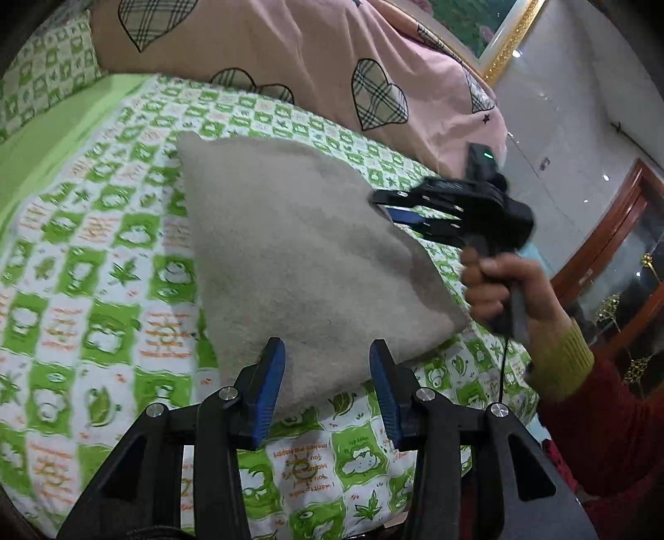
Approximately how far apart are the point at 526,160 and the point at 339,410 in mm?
1654

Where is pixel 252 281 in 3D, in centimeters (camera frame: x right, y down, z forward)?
(-4.4, 0.1, 14.6)

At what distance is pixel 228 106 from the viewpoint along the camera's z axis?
37.8cm

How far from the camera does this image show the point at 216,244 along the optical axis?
150 millimetres

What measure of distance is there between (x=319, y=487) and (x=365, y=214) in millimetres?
241

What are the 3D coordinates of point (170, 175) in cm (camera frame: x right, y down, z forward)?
(-17.5, -11.6, 23.2)

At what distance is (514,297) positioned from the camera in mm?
196

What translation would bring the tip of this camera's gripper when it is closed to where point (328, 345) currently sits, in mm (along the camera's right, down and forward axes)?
(2, 5, 22)

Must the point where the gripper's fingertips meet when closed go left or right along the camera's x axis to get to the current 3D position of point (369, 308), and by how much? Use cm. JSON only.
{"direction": "right", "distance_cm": 3.2}

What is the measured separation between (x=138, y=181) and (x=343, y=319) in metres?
0.250

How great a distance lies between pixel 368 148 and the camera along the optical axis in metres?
0.563

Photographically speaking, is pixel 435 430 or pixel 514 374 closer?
pixel 435 430

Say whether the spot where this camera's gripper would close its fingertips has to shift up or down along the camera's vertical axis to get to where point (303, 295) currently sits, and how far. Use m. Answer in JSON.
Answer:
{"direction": "up", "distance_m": 0.025}

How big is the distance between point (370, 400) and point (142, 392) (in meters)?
0.156

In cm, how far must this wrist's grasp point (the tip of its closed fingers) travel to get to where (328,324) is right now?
2.9

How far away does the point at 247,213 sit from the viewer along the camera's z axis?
0.555 ft

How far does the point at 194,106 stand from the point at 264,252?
37.9 cm

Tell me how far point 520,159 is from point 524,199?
29.4 cm

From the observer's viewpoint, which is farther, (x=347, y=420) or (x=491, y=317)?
(x=491, y=317)

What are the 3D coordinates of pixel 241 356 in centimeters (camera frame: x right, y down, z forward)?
(-4.5, 4.0, 12.6)

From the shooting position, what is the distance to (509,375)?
0.838 feet

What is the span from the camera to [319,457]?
133mm

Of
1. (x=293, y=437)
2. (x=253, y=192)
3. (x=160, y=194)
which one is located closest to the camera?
(x=293, y=437)

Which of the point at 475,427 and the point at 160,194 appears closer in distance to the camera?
the point at 475,427

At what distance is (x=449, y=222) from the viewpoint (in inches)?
11.06

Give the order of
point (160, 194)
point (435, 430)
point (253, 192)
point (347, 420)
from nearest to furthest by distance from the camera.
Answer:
point (435, 430) → point (347, 420) → point (253, 192) → point (160, 194)

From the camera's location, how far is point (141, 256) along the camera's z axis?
0.528ft
